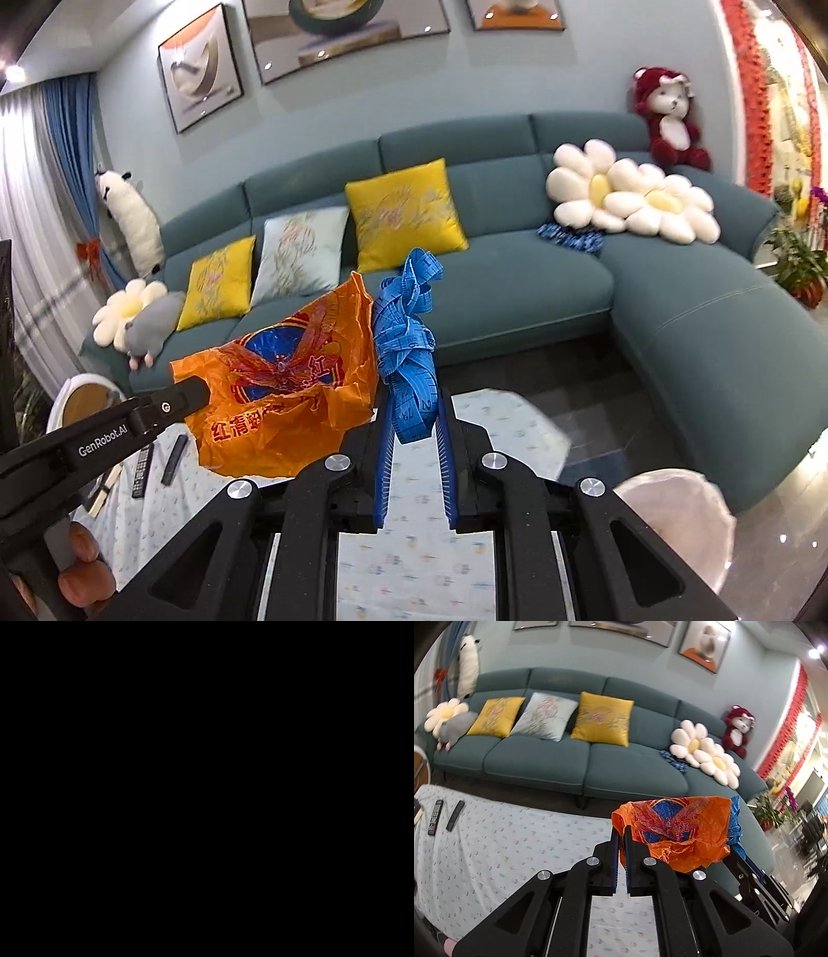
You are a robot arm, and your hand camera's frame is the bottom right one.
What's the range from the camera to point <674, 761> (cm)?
119.0 centimetres
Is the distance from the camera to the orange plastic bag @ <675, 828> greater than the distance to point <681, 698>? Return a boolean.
false
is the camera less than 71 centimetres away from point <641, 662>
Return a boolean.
false
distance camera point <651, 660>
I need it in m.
1.116 metres
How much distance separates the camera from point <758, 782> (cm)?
116.5 centimetres
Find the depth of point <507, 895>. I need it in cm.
28.2 centimetres
